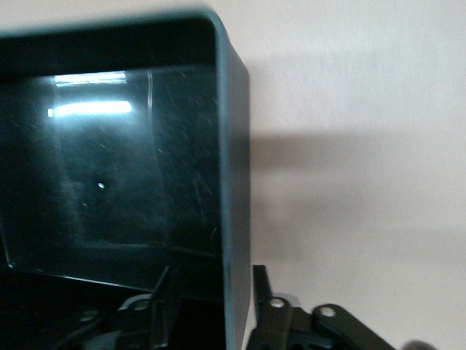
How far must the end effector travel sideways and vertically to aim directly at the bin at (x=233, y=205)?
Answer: Go 1.0cm to the right and 4.3cm up.
